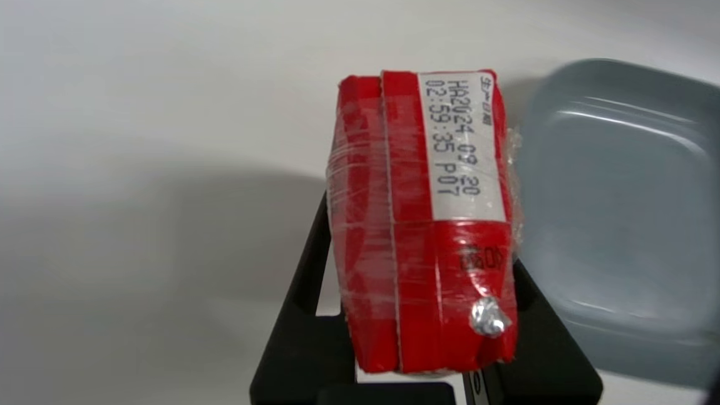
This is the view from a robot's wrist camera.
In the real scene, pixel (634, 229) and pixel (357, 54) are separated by 15.3 centimetres, point to point.
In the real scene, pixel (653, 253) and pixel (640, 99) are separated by 7.4 centimetres, point to point.
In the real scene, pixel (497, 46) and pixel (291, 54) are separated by 10.1 centimetres, point to point.
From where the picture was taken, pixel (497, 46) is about 19.9 centimetres away.
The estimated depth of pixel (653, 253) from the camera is 18.2 centimetres.
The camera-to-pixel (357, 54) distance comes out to 19.2 centimetres.
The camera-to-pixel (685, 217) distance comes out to 18.7 centimetres.
